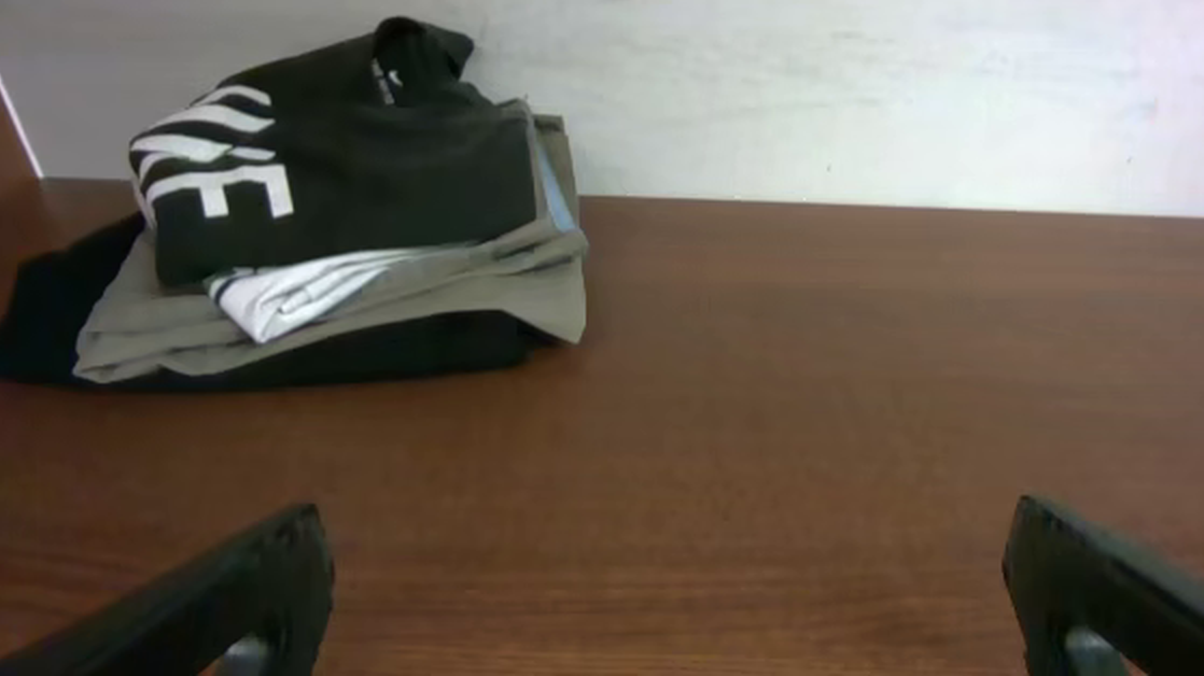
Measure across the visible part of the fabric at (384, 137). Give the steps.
Physical size: about 23.1 cm
Edges: (134, 174), (527, 117)
Apparent size = sqrt((527 - 134)^2 + (174 - 117)^2) = 397 px
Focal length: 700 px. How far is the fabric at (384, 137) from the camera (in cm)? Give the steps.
Distance from the camera = focal length * physical size / apparent size = 700 * 23.1 / 397 = 40.7 cm
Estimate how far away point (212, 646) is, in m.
0.071
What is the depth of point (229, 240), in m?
0.375
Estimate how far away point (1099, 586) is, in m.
0.075
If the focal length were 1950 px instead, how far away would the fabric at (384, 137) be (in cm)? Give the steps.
Distance from the camera = focal length * physical size / apparent size = 1950 * 23.1 / 397 = 113.5 cm
